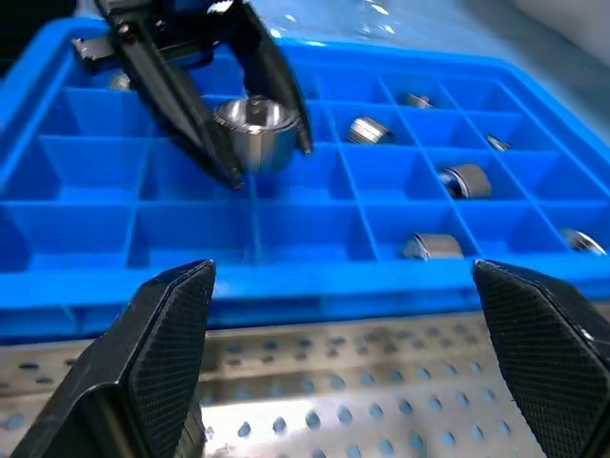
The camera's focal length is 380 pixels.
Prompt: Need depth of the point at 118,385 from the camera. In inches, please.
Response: 2.2 inches

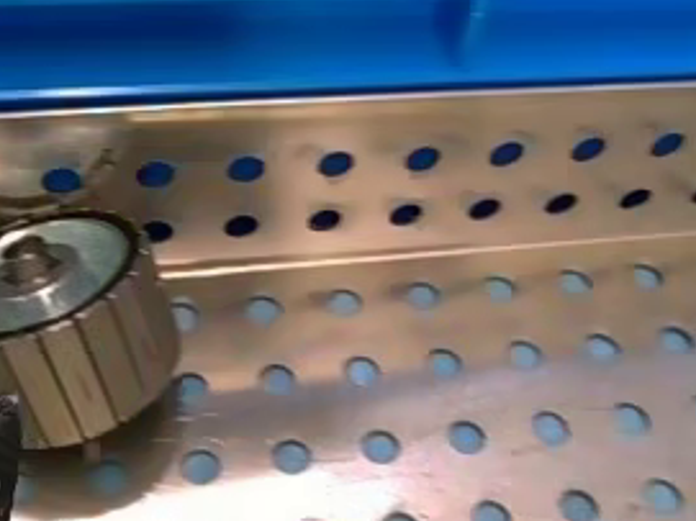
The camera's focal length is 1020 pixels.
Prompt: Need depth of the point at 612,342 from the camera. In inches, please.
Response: 7.3 inches

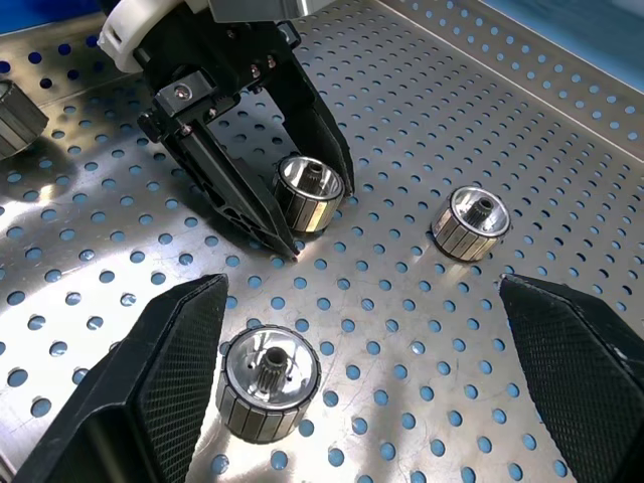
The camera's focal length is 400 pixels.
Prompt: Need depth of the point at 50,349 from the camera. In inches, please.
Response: 5.8 inches

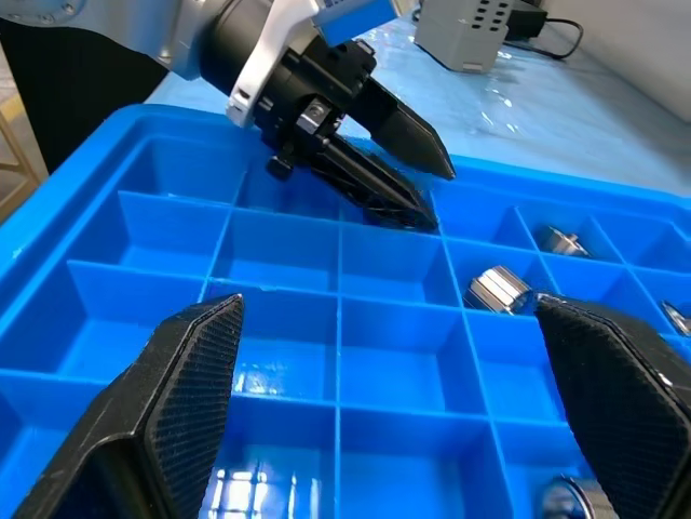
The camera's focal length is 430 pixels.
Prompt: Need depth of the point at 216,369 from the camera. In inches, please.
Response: 3.3 inches

